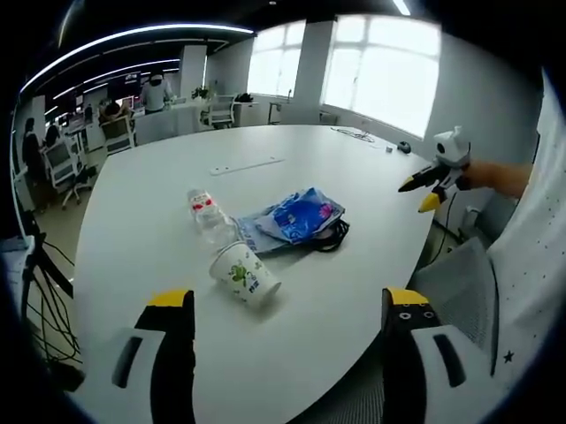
- the blue bag seen at (299, 216) depth value (millimeters): 360
- the paper cup seen at (246, 276) observed depth (millimeters): 222
- depth reading for the spot at (258, 185) (millimeters): 521
- the spot at (181, 81) depth value (millimeters): 3875
- Euclidean the blue bag seen at (299, 216)–the paper cup seen at (246, 276) (millimeters): 172
- the spot at (181, 81) distance from the spot at (316, 119) (millimeters): 4931
